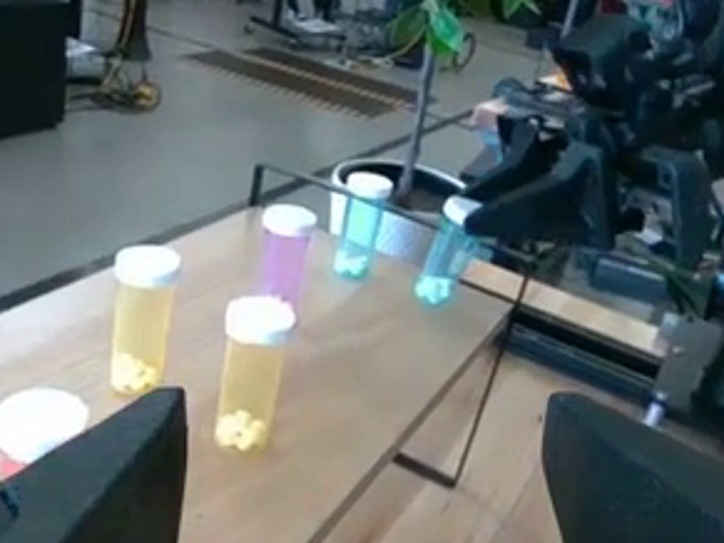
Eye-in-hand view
more distant of pixel [33, 150] / pixel [113, 21]	pixel [113, 21]
viewer distance to pixel [182, 8]	6135 mm
depth to pixel [103, 290]	422 mm
farther from lens, pixel [620, 449] or pixel [414, 232]	pixel [414, 232]
pixel [548, 203] depth estimate	477 mm
pixel [620, 449] → pixel [113, 21] length	5436 mm
